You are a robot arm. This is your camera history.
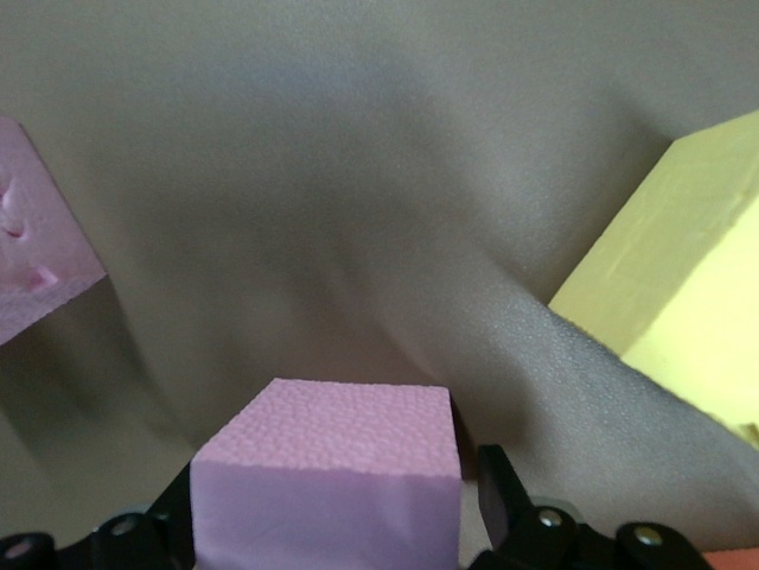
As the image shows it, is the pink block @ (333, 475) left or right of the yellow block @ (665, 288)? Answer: left
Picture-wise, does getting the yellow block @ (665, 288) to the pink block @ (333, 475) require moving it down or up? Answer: down
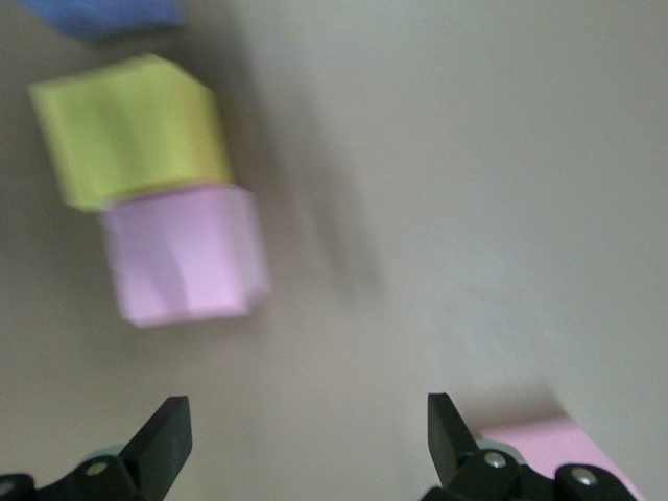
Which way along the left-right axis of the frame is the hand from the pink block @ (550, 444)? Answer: left
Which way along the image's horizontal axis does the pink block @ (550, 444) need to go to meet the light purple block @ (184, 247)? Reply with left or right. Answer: left
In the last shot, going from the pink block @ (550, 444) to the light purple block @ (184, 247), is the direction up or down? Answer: up
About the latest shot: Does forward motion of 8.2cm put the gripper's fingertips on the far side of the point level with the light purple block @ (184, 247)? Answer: yep
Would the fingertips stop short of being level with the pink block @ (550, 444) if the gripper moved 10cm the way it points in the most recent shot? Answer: nope
